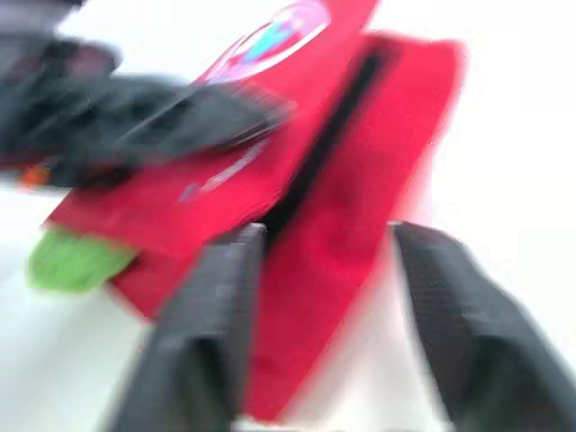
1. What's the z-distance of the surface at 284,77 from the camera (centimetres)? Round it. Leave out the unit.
15
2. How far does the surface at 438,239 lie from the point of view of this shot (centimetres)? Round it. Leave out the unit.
8
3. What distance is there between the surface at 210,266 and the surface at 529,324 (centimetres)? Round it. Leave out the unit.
6
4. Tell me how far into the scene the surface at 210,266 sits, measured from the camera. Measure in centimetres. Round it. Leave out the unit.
7
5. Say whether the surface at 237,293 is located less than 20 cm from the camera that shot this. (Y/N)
Y.
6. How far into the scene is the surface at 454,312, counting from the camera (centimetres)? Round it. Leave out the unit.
7
